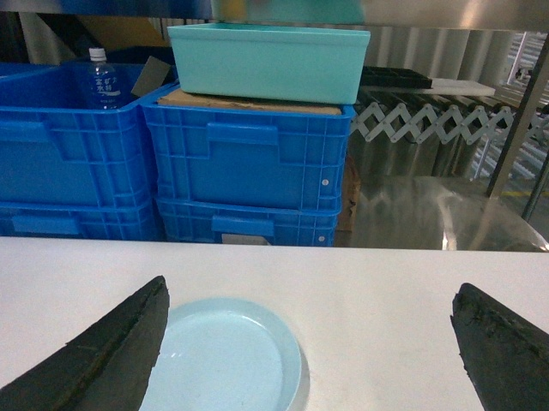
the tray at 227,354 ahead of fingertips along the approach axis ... 6.7 inches
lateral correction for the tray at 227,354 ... Left 2.7 inches
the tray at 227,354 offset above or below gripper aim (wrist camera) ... Down 10.0 inches
